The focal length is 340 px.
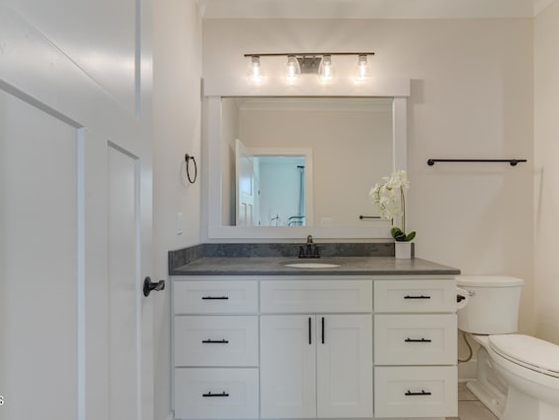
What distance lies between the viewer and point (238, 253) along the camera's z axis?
7.54 feet

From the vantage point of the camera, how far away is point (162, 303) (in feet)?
5.36

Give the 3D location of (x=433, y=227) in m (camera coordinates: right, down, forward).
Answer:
(1.07, 0.12, 2.31)

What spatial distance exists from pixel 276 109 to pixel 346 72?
54 centimetres

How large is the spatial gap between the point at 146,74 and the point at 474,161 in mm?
2134

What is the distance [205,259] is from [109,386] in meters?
1.41

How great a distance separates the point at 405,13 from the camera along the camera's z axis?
2296mm

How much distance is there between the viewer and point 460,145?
2306 millimetres

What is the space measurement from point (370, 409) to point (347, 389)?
157 millimetres

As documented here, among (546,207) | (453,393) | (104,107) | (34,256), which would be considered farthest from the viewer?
(546,207)

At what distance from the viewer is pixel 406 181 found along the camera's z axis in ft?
7.13

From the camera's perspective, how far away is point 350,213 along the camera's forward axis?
232 cm

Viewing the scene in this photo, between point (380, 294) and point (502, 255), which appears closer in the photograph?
point (380, 294)

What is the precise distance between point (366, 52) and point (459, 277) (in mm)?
1625

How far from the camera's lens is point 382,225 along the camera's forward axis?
2.31 m

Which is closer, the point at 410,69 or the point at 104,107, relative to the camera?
the point at 104,107

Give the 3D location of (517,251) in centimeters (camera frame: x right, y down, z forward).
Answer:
(163, 28, 228)

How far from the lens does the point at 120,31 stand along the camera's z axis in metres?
0.89

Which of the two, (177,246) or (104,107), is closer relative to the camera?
(104,107)

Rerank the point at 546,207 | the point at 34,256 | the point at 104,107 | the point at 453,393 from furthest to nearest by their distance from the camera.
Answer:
the point at 546,207, the point at 453,393, the point at 104,107, the point at 34,256

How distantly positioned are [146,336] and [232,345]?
72 centimetres

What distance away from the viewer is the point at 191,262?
201 centimetres

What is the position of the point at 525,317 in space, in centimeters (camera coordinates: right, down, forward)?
(168, 73, 228)
